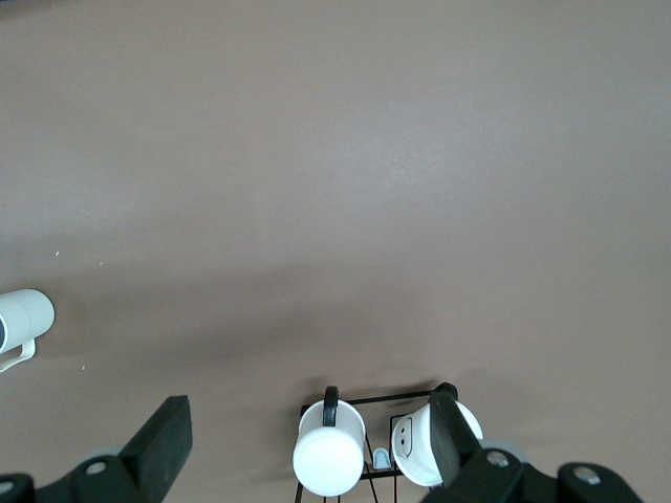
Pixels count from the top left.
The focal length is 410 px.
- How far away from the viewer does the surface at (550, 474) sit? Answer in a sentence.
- It's 64 cm away.
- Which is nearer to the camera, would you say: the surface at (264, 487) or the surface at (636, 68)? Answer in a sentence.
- The surface at (636, 68) is nearer.
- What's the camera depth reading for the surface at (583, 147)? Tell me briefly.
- Depth: 58 cm.
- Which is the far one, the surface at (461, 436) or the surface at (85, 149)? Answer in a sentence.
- The surface at (85, 149) is farther.
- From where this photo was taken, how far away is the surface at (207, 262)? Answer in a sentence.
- The surface at (207, 262) sits about 61 cm away.
